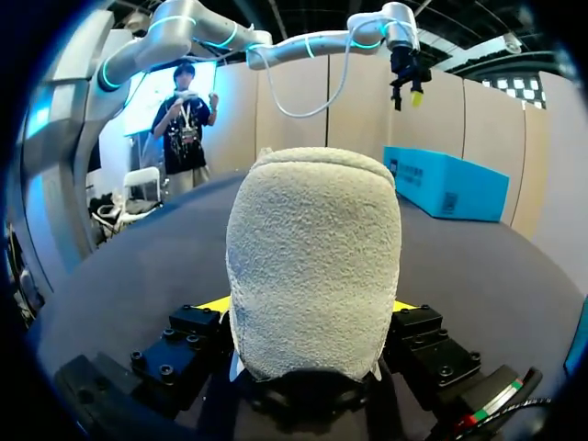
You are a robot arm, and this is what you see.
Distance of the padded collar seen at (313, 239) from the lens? 5.8 centimetres
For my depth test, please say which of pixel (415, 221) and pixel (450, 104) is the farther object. Pixel (450, 104)
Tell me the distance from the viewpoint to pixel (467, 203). 34.0 centimetres
